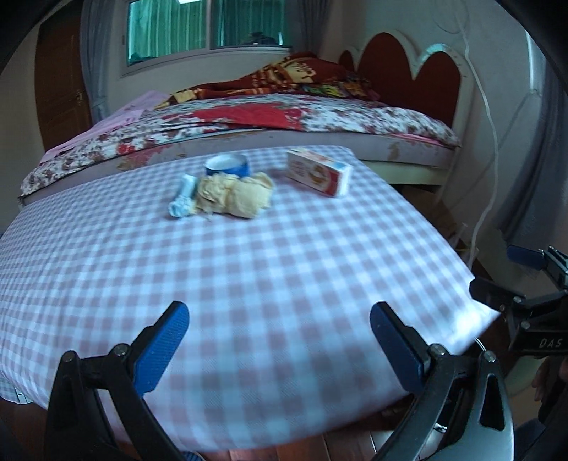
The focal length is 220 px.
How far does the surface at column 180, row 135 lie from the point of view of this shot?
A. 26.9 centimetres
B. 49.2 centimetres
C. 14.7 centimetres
B. 49.2 centimetres

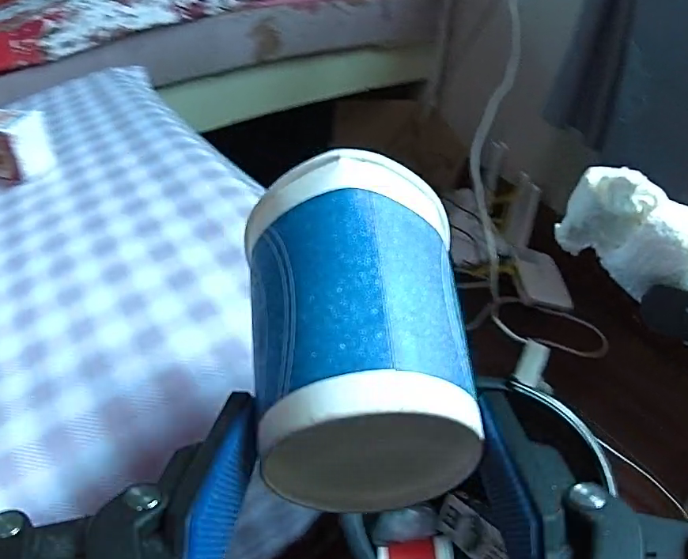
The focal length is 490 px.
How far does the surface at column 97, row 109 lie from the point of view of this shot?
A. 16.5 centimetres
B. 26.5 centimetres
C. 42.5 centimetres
C. 42.5 centimetres

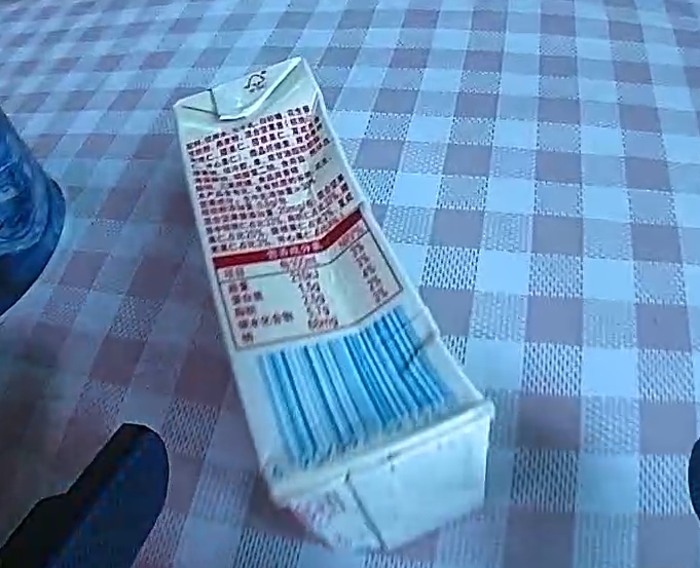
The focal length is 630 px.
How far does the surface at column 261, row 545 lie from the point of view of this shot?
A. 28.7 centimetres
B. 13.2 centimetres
B. 13.2 centimetres

